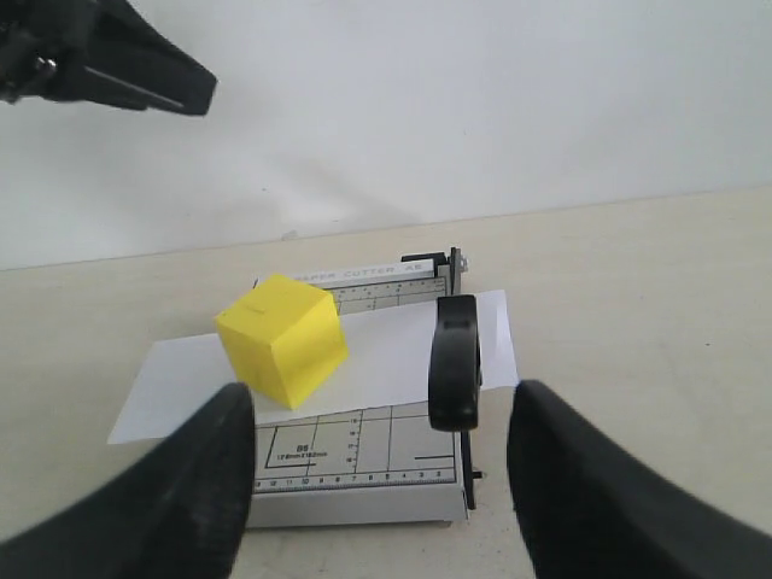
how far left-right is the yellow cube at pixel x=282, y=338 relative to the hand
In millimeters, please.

62 mm to the left

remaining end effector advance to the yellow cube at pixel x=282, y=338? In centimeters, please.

24.1 cm

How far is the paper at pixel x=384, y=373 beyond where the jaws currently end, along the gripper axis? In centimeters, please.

26.7 cm

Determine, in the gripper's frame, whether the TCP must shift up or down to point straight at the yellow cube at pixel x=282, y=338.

down

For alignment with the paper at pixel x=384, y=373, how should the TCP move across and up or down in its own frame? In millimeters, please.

3 mm to the right, 149 mm down

